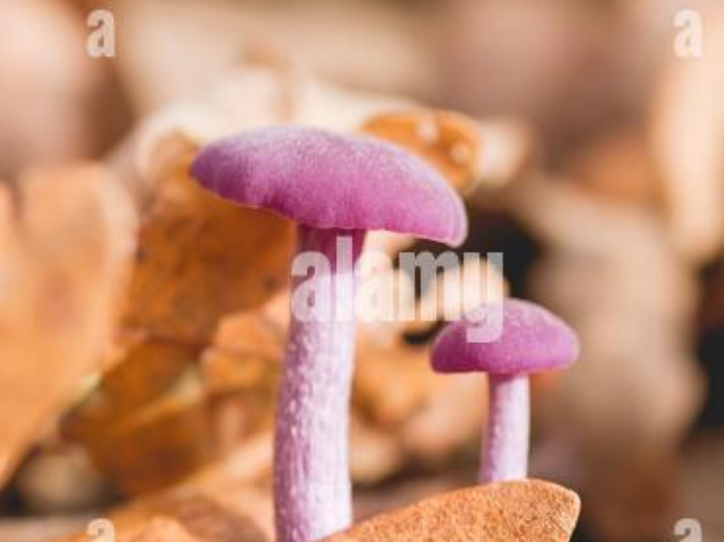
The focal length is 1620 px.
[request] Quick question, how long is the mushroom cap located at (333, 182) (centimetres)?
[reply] 2.9
